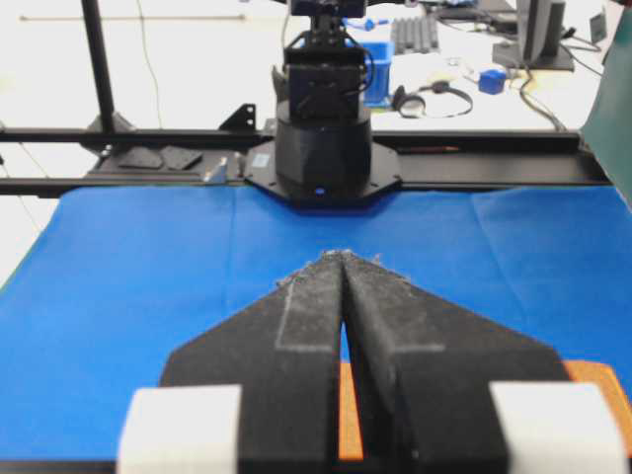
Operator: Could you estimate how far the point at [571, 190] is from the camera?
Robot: About 62.1 cm
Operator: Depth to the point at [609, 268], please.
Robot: About 50.8 cm
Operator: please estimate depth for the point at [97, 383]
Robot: About 39.9 cm
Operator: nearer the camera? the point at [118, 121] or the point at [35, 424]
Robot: The point at [35, 424]
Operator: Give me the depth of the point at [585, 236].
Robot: About 54.9 cm
